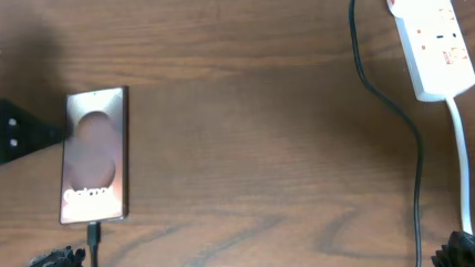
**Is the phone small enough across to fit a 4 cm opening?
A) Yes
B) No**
B

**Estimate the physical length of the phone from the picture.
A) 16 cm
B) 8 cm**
A

